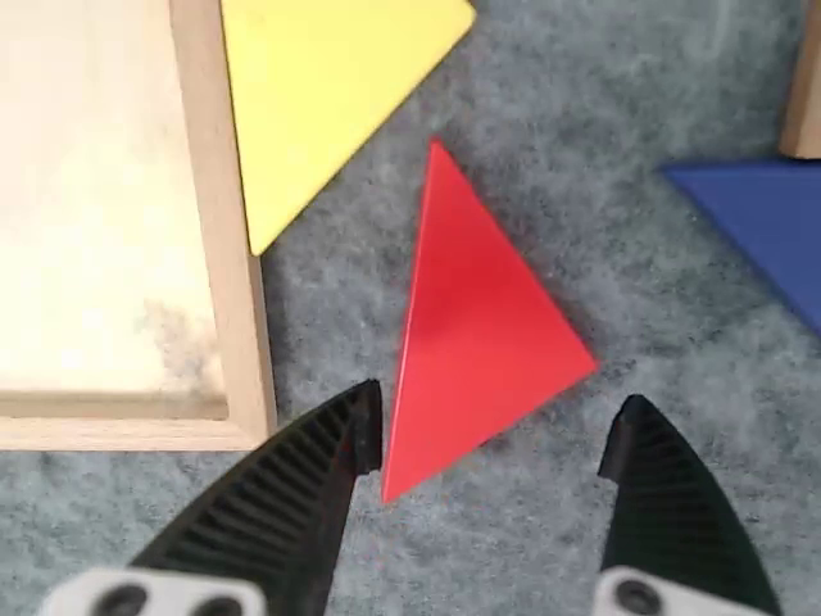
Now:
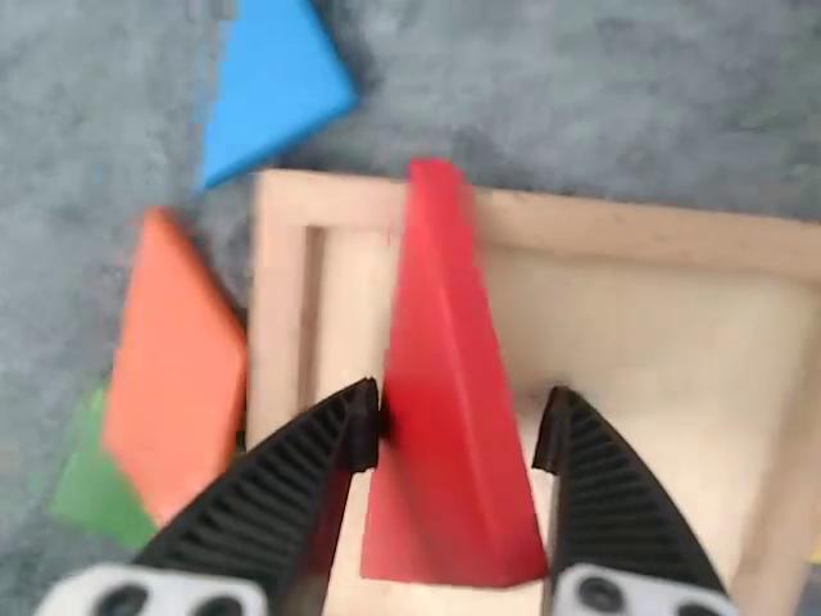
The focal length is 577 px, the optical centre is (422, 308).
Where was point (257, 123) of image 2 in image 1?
out of view
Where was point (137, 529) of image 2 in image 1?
out of view
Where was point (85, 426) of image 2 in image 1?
out of view
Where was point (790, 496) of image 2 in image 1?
[205, 196]
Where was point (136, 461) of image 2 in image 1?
out of view
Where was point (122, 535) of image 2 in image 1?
out of view
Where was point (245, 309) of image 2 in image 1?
out of view
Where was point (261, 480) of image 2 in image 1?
on the gripper
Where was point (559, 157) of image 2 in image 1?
out of view
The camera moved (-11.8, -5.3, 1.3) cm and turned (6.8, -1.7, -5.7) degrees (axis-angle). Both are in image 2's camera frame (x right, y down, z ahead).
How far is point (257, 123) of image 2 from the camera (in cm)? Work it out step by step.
Same point in image 1: out of view, so can't triangulate
Estimated depth ≈ 10.7 cm
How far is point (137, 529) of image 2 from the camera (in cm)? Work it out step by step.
Same point in image 1: out of view, so can't triangulate
Estimated depth ≈ 13.1 cm
